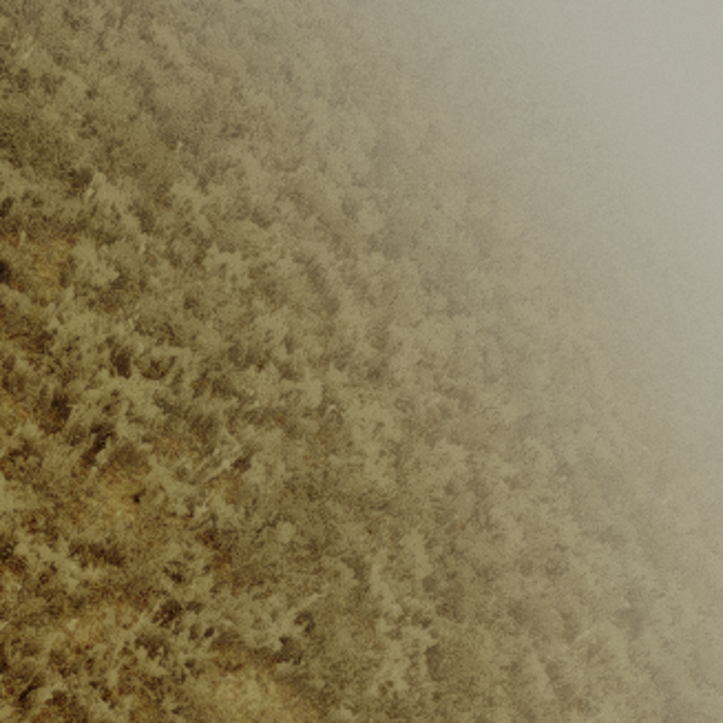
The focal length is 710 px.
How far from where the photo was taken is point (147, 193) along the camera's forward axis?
7.54 metres

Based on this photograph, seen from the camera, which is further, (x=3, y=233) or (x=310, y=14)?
(x=310, y=14)

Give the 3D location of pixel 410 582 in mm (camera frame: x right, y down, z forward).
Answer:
(448, 2053, 6265)

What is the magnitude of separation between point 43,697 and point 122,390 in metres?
2.35

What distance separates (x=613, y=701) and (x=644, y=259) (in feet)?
63.1

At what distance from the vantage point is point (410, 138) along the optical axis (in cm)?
1403

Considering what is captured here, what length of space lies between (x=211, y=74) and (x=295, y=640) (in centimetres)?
748

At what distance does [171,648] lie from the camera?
4.32m

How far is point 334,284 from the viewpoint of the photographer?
29.9 ft

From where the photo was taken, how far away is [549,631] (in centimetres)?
716

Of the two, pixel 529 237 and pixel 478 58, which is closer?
pixel 529 237

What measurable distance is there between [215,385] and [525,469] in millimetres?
4676

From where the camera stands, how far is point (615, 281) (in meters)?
19.1

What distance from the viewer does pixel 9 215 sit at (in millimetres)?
6252

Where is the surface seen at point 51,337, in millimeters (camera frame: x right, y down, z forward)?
(-2456, -151, 5711)

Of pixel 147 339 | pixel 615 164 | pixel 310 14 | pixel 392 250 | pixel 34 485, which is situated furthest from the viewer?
pixel 615 164

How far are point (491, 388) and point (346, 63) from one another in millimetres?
7734

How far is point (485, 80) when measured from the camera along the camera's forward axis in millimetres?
22951

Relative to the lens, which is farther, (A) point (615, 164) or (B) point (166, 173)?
(A) point (615, 164)

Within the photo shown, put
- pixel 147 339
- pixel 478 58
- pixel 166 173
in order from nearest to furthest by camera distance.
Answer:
pixel 147 339, pixel 166 173, pixel 478 58

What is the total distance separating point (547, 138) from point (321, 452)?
19.9 m

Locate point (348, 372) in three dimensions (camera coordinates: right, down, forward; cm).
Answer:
(-15, 18, 797)

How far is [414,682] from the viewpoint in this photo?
5679 mm
